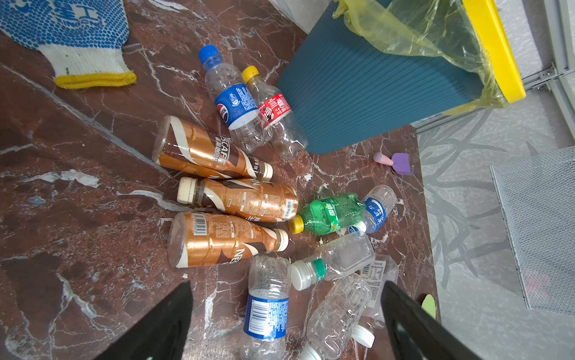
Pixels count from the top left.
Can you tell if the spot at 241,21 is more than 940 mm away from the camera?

No

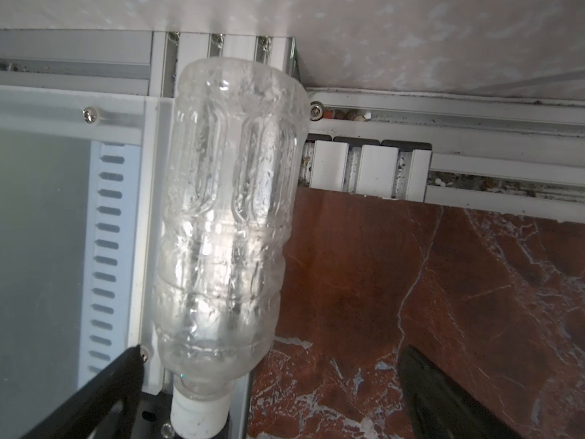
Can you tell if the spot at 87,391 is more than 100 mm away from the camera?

No

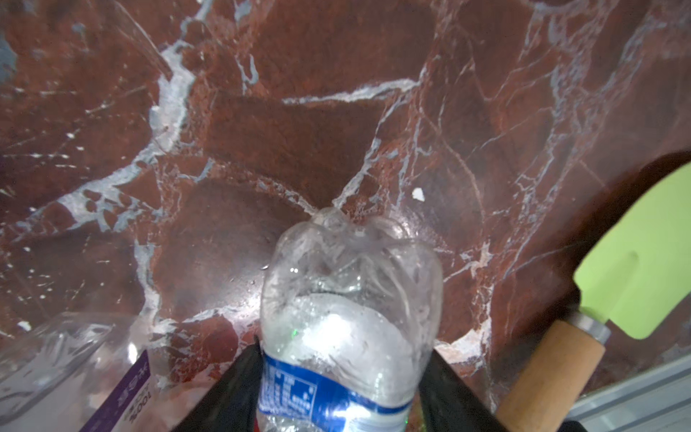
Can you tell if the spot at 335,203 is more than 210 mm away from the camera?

No

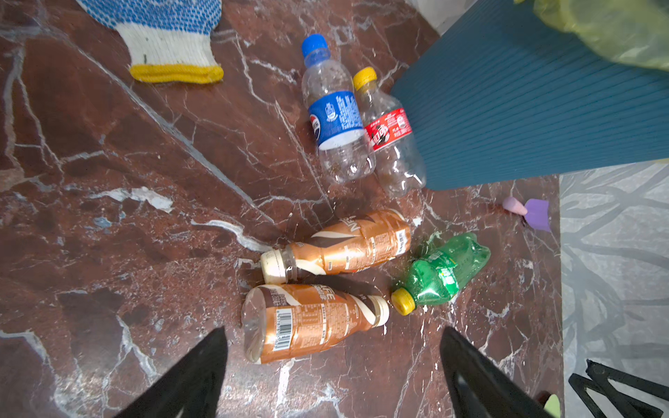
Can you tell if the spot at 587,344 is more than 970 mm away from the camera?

No

